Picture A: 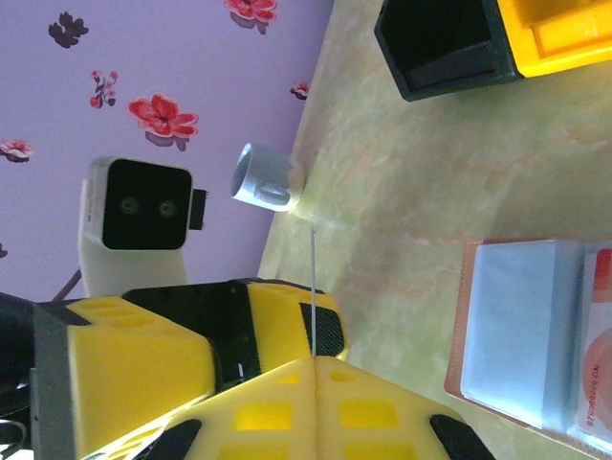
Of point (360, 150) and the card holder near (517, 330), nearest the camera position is the card holder near (517, 330).
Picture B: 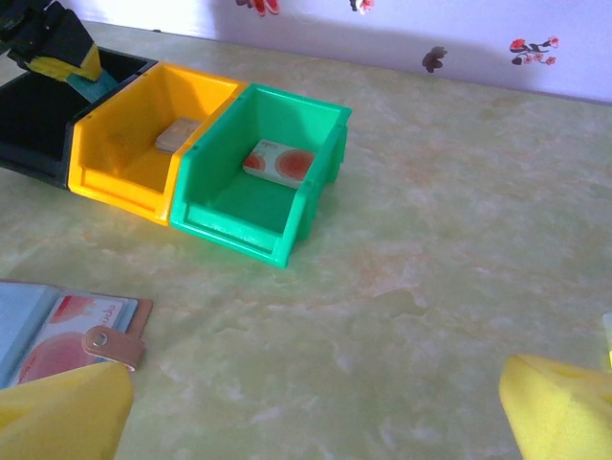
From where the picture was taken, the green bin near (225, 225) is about 340 millimeters away.
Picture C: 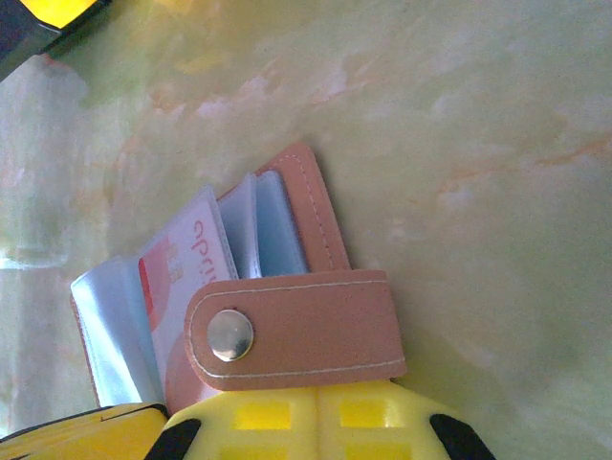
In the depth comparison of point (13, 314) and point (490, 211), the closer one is point (490, 211).
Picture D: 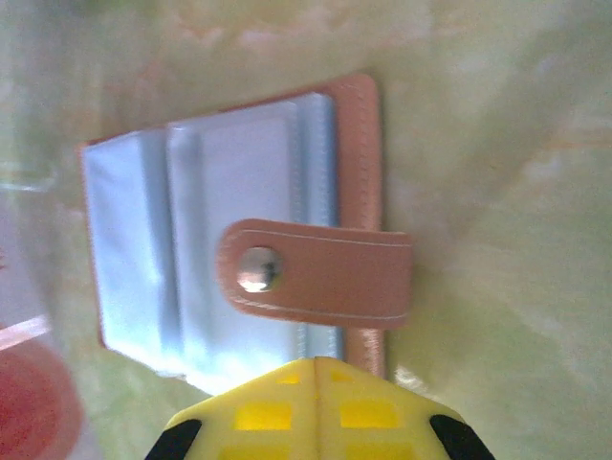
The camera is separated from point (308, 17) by 106 millimeters.
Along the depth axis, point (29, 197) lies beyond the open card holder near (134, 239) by 95 millimeters.
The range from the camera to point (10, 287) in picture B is 325 millimeters.
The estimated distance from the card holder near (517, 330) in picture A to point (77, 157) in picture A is 671 millimeters.
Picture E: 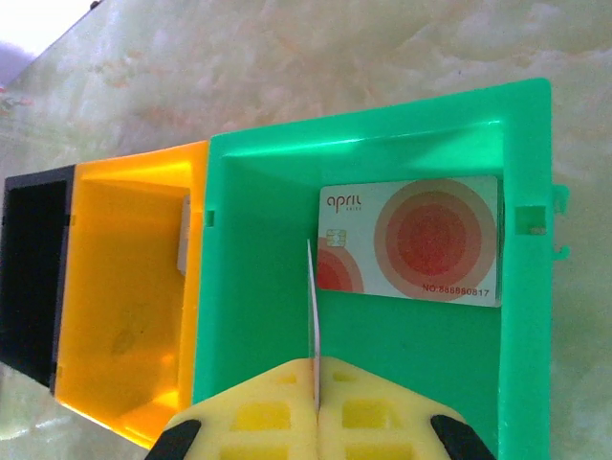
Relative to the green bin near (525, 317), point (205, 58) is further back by 199 millimeters.
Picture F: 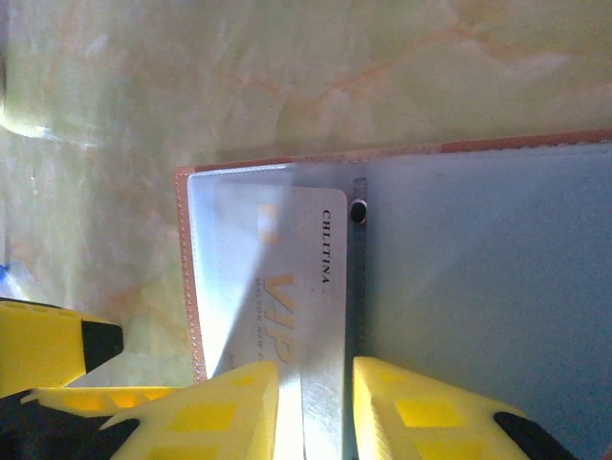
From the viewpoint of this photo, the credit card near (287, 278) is 104 millimeters away.
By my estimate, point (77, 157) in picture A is 616 millimeters from the camera.
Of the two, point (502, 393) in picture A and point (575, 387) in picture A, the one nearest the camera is point (575, 387) in picture A.
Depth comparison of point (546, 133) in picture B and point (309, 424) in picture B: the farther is point (546, 133) in picture B.
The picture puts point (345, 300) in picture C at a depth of 72 millimeters.
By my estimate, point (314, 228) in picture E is 200 millimeters from the camera.
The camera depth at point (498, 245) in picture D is 83 millimeters.
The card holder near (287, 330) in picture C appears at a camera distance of 72 millimeters.
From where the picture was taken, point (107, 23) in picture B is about 675 millimeters away.
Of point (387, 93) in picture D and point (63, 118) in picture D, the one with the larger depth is point (63, 118) in picture D.
